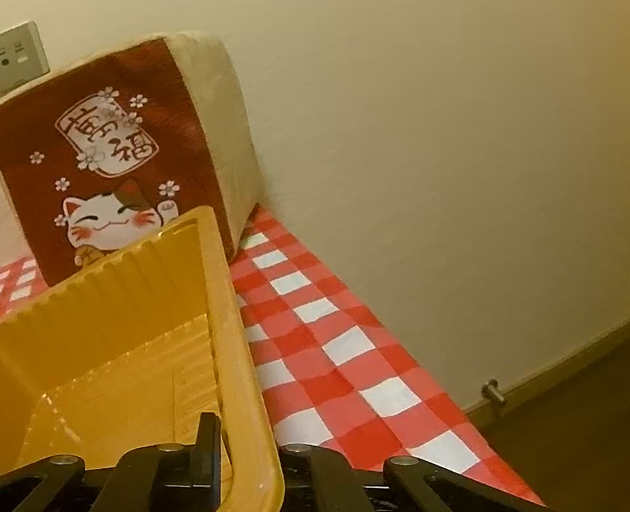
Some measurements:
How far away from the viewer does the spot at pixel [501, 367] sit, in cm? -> 109.0 cm
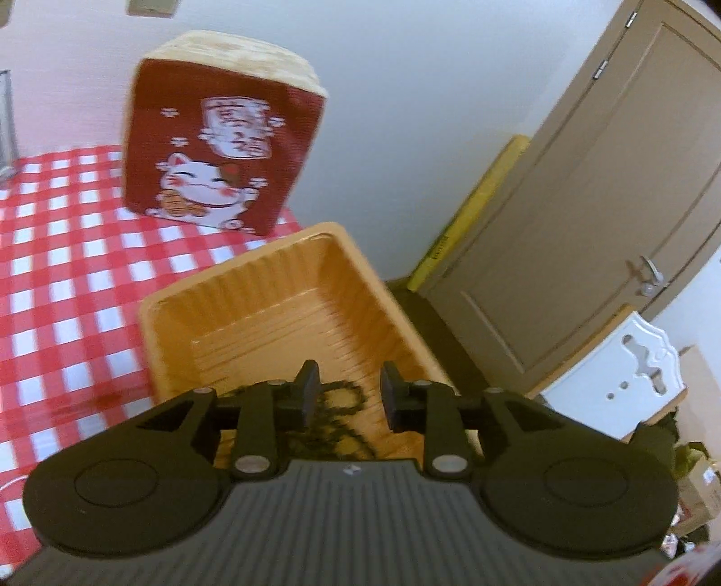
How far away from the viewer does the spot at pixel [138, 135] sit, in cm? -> 30.8 cm
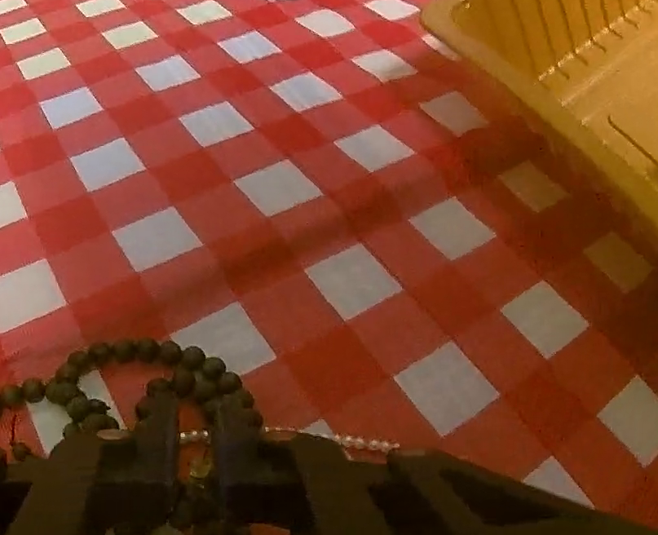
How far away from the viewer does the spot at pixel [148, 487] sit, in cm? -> 9.0 cm
